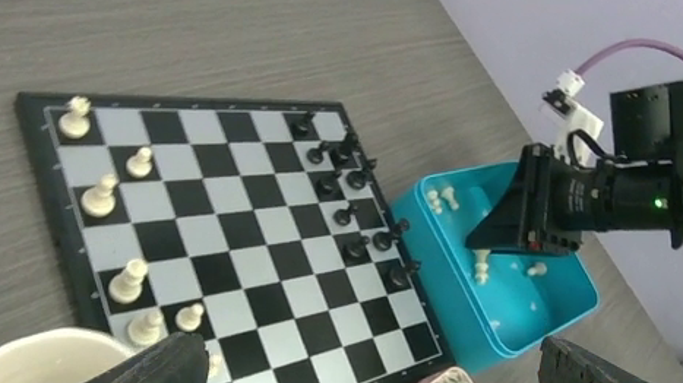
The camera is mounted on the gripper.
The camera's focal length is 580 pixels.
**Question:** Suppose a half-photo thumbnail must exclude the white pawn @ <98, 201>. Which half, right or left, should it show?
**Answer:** Right

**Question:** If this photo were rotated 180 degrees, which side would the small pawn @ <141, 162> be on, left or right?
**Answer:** Right

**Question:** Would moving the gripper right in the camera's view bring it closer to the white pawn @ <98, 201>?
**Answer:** No

